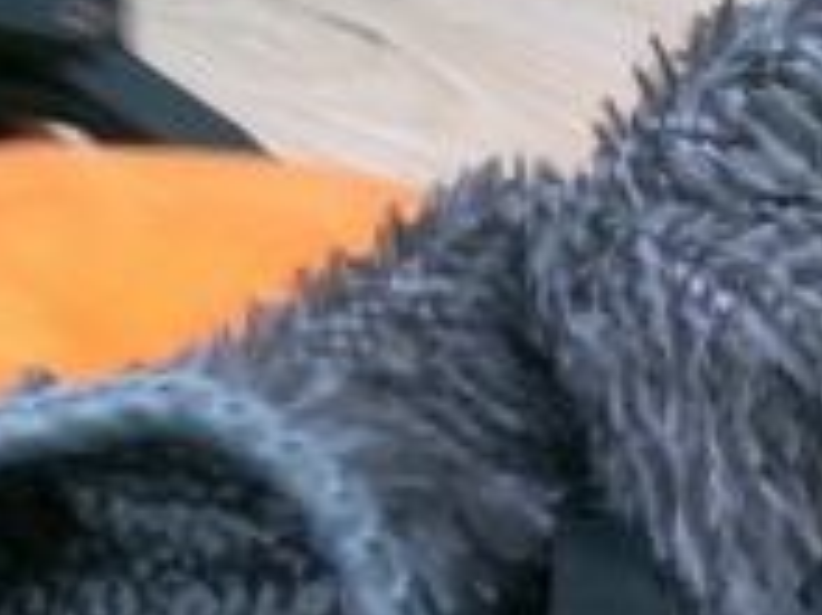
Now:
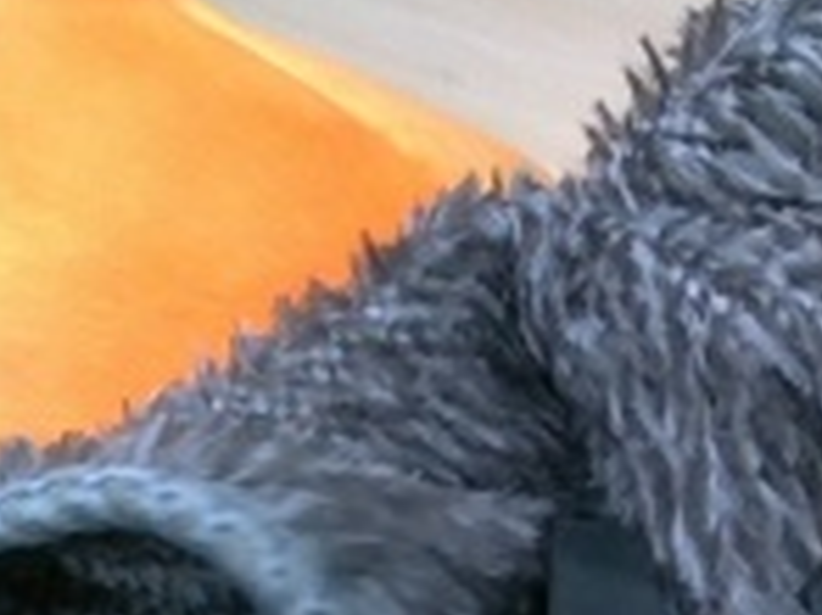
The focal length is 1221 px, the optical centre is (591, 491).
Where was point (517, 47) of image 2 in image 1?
out of view
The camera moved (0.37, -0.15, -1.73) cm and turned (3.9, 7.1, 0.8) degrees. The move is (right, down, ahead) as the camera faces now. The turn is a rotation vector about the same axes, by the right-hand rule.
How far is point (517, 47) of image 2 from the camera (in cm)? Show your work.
Same point in image 1: out of view, so can't triangulate
Estimated depth ≈ 46.3 cm
